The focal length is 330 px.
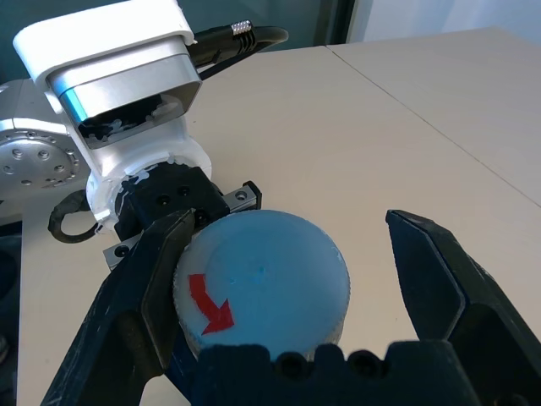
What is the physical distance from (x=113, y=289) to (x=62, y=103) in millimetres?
74

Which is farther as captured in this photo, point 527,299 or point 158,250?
point 527,299

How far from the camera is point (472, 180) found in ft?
1.57

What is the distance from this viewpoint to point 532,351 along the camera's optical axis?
0.07 metres

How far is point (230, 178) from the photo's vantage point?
458 mm

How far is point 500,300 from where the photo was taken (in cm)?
7.6

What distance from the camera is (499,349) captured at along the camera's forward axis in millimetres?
72

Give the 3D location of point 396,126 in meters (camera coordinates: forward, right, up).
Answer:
(0.576, 0.229, 0.134)

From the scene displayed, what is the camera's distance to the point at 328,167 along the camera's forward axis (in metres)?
0.48

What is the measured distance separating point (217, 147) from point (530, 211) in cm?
44.1

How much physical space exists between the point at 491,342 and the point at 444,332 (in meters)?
0.01

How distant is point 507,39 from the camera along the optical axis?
937 millimetres

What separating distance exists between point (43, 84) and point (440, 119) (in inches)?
25.09

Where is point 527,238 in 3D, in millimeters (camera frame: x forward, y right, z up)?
(405, 324, -43)

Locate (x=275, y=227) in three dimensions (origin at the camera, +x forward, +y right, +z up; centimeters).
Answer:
(11.9, 0.4, -0.9)

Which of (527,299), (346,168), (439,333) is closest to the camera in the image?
(439,333)

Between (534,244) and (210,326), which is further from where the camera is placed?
(534,244)

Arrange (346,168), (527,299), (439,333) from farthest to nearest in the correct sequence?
(346,168)
(527,299)
(439,333)

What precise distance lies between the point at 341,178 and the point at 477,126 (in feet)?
1.03

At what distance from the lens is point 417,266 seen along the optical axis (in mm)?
103

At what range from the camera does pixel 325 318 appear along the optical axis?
9.7cm

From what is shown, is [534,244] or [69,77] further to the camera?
[534,244]

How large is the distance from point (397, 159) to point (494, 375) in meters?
0.47
